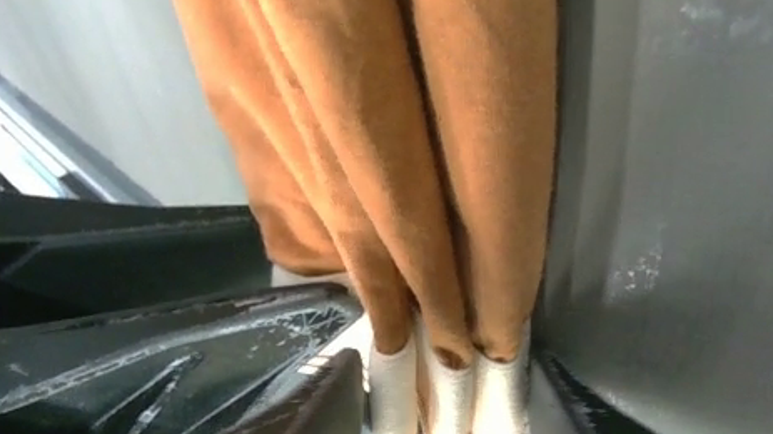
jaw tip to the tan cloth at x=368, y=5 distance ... 3.2 in
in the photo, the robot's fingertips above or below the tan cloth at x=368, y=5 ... below
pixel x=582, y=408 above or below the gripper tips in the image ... below
